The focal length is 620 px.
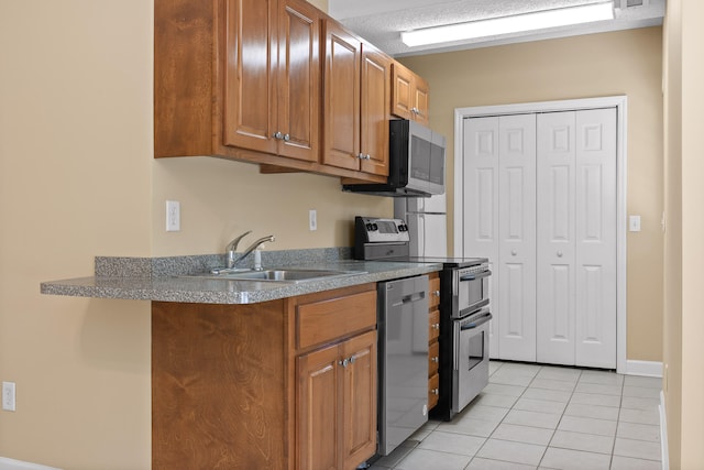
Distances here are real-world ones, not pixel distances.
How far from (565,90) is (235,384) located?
3864 mm

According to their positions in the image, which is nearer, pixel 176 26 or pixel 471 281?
pixel 176 26

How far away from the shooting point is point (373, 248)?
3.95 meters

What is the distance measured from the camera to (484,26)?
419 centimetres

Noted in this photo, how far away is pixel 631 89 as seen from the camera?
4711 mm

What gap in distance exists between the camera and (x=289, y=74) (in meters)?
2.63

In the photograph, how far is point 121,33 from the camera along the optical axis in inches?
92.8

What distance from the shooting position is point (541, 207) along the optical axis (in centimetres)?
502

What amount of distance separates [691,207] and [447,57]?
12.5 feet

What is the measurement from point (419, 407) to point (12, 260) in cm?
200

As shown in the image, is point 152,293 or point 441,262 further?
point 441,262

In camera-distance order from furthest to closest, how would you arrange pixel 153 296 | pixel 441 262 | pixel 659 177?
pixel 659 177, pixel 441 262, pixel 153 296

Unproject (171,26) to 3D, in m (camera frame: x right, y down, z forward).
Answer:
(-0.66, -0.76, 2.27)

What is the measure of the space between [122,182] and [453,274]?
6.38 feet

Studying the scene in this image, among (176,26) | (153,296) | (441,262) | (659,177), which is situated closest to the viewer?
(153,296)

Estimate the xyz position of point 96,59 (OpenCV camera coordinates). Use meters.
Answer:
(-1.00, -0.68, 2.41)

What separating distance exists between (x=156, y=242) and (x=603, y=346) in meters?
3.75

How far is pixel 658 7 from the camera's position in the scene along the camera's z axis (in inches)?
155

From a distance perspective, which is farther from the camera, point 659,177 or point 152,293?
point 659,177

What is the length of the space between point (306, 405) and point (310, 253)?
1.41 metres

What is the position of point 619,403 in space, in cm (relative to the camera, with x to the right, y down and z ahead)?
(169, 106, 392)

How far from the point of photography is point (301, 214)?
11.1ft

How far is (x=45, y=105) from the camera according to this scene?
8.27ft
